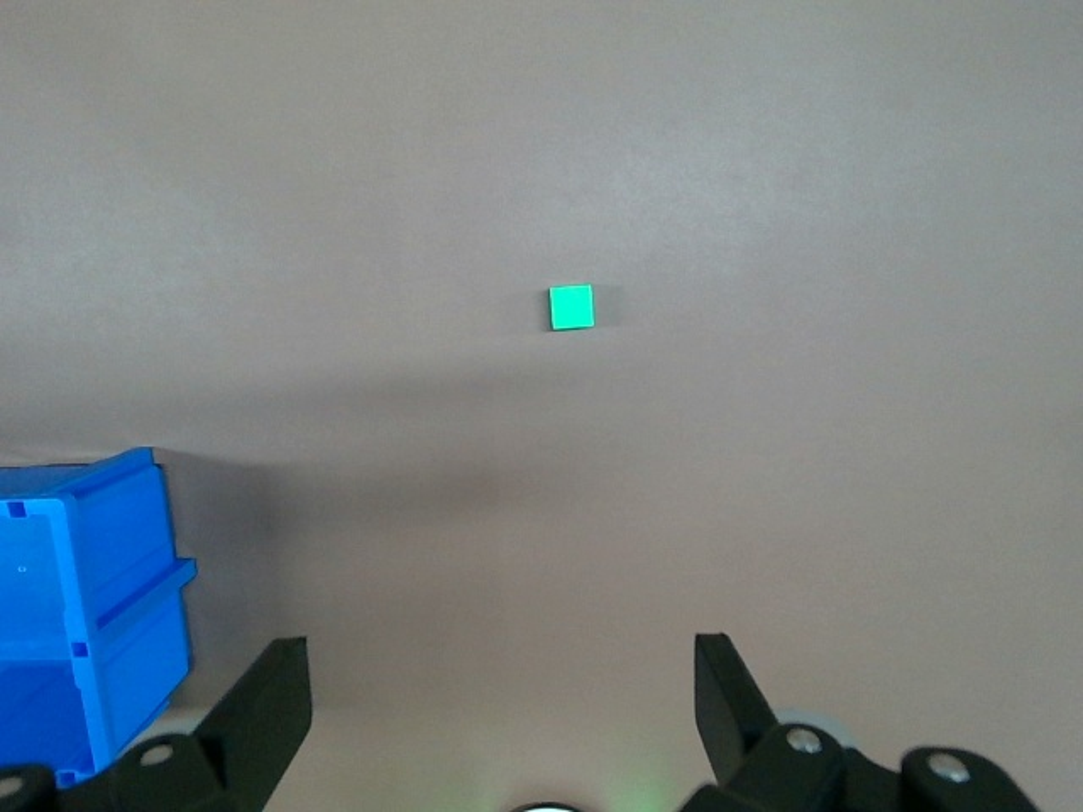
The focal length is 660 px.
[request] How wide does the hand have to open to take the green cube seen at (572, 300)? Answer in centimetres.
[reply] 3.6
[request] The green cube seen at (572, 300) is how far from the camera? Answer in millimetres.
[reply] 565
